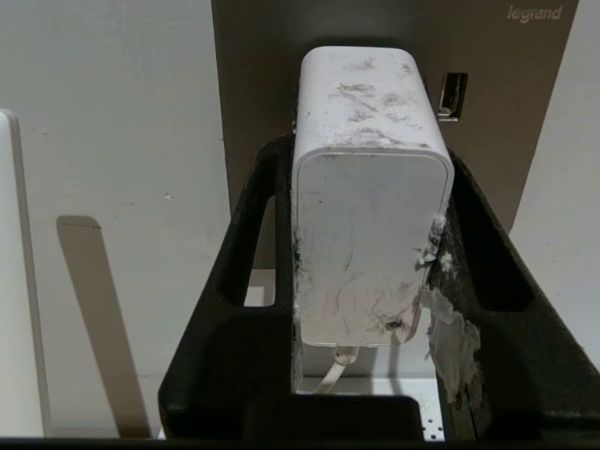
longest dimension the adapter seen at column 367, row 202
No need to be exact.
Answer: 3 inches
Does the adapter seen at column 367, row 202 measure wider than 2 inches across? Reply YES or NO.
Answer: NO
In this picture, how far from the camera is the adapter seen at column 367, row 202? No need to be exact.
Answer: 4 inches
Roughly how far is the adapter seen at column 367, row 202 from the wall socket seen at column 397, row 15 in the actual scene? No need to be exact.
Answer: 2 inches
